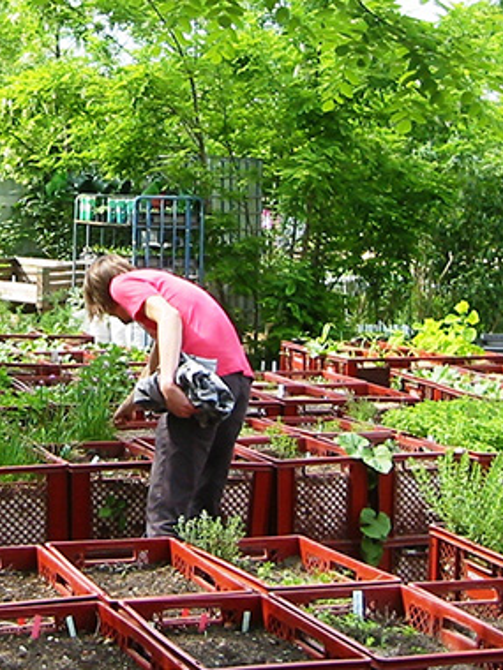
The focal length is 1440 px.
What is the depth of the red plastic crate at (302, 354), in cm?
1035.9
